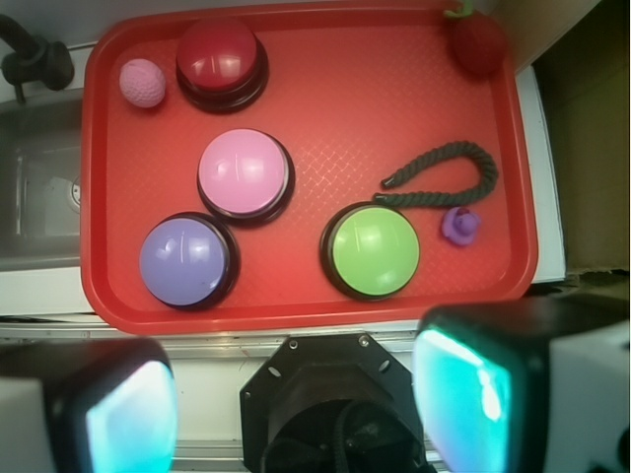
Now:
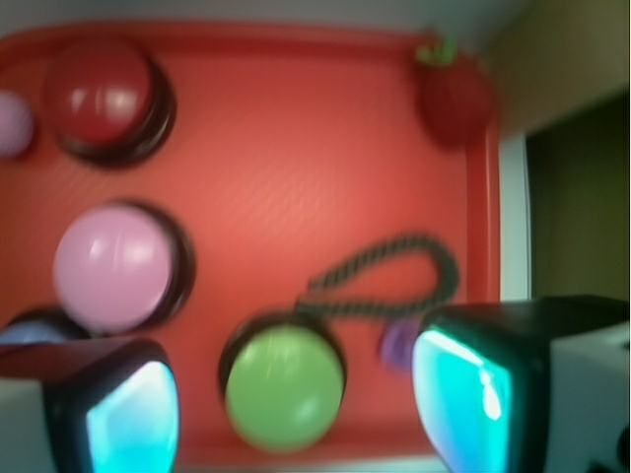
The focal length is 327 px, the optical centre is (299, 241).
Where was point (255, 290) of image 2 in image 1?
[341, 192]
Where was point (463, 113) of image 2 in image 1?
[484, 49]
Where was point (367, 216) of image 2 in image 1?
[420, 133]
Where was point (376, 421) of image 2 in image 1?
[445, 290]
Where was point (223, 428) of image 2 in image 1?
[326, 299]
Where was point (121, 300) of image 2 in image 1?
[252, 192]
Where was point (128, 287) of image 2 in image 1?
[257, 182]
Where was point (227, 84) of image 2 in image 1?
[305, 47]
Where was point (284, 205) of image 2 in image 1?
[356, 129]
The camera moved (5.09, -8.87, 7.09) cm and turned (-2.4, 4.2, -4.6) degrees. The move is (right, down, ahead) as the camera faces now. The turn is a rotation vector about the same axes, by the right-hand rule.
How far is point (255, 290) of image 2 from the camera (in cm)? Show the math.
In image 1: (341, 192)
Lens distortion: small
With the camera's turn undone = (341, 192) rotated by (2.4, -4.2, 4.6) degrees = (321, 181)
Disparity in y = 181 - 290 = -109 px
Pixels from centre = 181 - 241 = -60 px
Depth = (focal length * move down - pixels from centre * move ahead) / disparity = (327 * (-8.87) - (-60) * 7.09) / (-109) = (-2900.49 - (-425.4)) / (-109) = -2475.09 / (-109) = 22.7 cm
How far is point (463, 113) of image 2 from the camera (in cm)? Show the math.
In image 1: (484, 49)
Lens distortion: too large to triangulate
Depth ~ 22.2 cm
